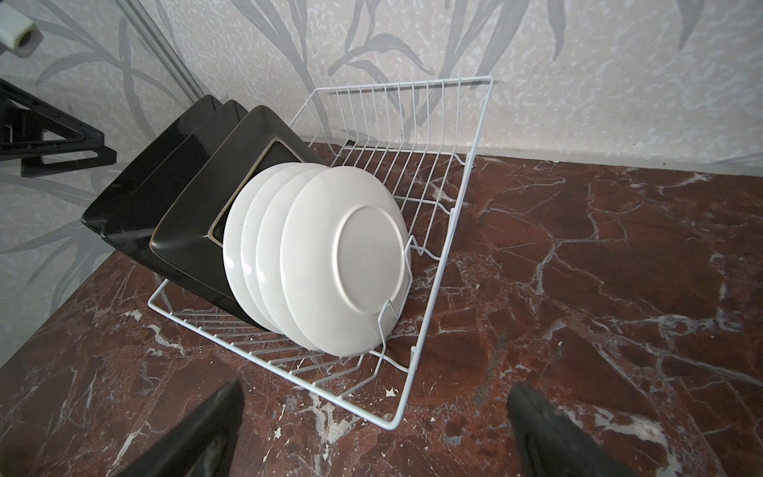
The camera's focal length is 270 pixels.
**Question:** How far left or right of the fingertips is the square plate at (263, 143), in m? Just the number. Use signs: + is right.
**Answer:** -0.122

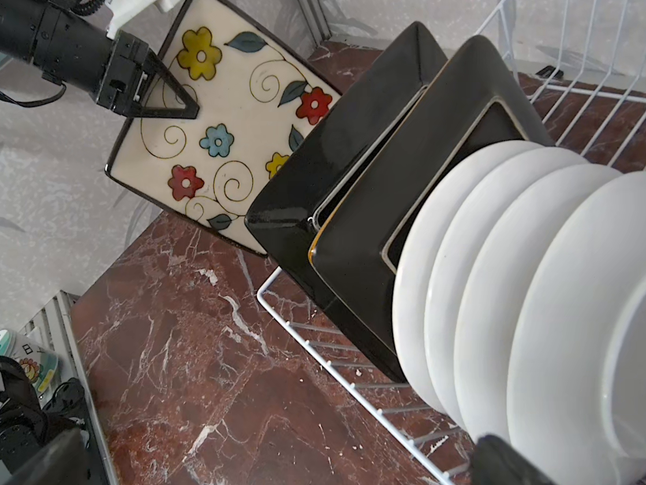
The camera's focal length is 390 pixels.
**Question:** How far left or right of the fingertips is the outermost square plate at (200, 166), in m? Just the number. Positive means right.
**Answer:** -0.078

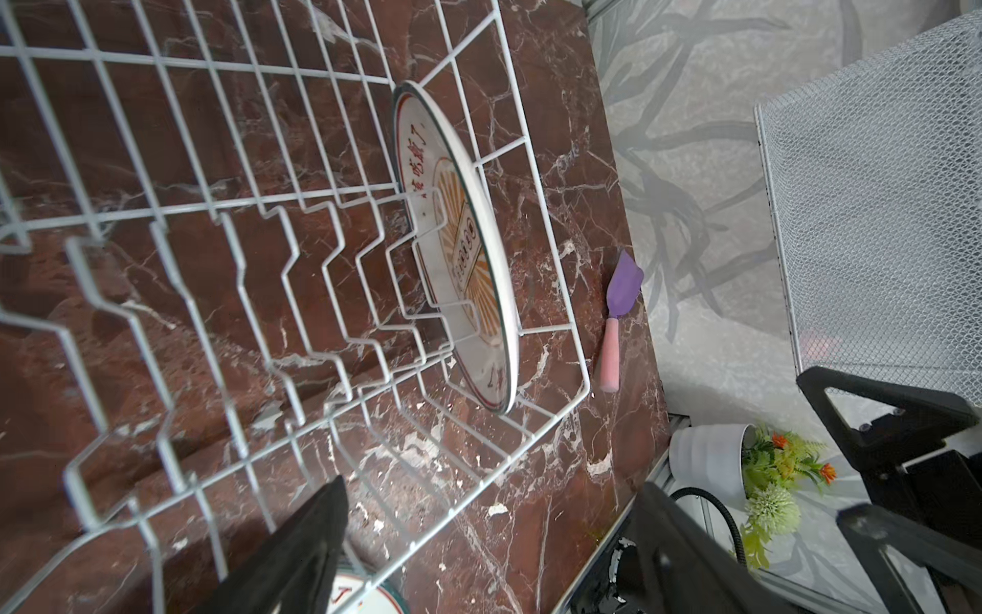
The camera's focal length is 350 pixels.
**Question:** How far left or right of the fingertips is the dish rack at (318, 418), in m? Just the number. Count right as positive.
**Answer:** -0.128

